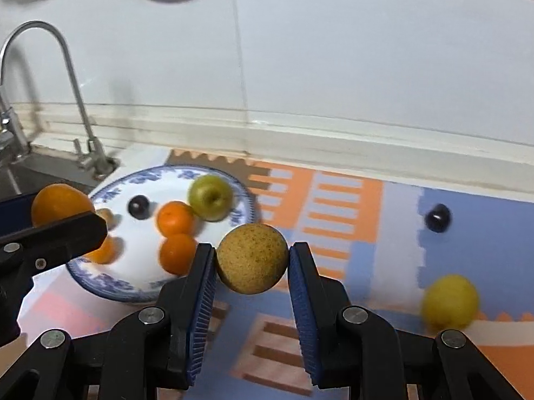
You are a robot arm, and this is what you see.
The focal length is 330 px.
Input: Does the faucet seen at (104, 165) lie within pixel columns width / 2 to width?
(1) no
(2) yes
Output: 1
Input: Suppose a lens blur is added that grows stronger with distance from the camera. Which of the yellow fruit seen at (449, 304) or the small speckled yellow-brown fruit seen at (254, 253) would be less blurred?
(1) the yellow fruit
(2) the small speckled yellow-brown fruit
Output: 2
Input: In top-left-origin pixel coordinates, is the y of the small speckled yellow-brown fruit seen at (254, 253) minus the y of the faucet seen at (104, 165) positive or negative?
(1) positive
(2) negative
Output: 1
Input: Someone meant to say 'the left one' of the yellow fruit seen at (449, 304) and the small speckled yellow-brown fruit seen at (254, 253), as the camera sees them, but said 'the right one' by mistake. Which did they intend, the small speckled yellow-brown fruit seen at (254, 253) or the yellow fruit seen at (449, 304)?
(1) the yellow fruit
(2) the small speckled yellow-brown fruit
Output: 2
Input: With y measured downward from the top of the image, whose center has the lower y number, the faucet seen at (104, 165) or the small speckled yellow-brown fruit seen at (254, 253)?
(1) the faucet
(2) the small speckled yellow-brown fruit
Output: 1
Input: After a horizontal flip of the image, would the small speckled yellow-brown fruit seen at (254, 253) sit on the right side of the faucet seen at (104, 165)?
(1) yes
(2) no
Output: 2
